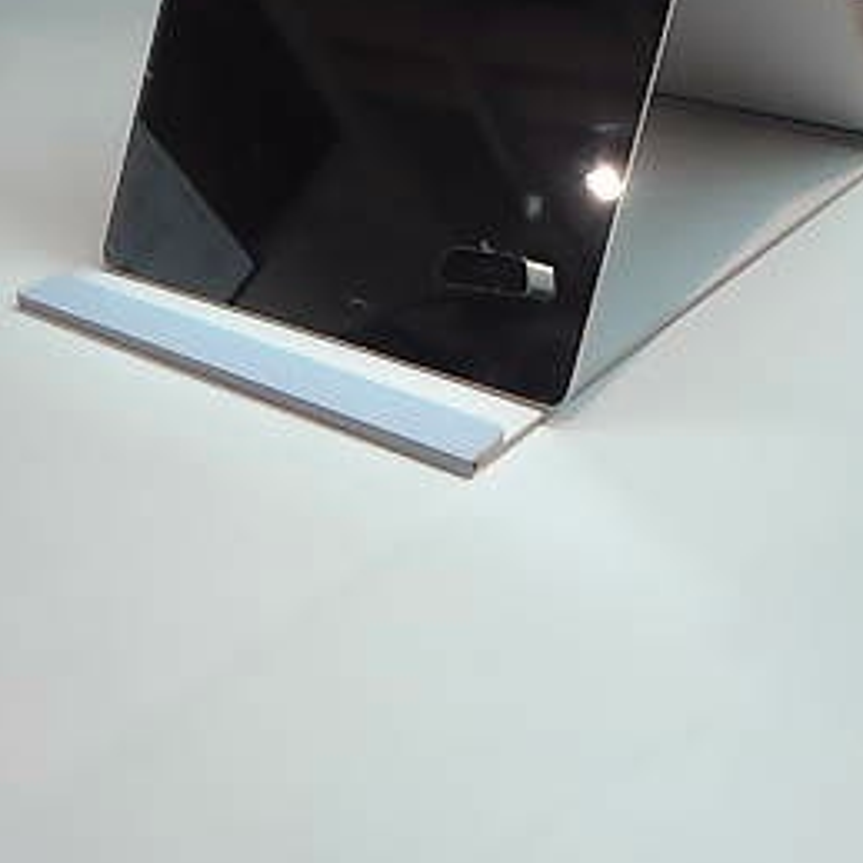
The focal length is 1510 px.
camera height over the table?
roughly 22.7 centimeters
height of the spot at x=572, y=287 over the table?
roughly 3.1 centimeters
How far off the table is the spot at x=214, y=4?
roughly 8.4 centimeters
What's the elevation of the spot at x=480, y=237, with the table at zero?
roughly 3.7 centimeters
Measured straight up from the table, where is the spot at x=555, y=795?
roughly 0.0 centimeters
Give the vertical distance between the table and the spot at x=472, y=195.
roughly 4.6 centimeters
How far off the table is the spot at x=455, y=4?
roughly 9.5 centimeters
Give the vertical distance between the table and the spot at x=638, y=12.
roughly 10.0 centimeters
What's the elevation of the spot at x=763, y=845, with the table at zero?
roughly 0.0 centimeters
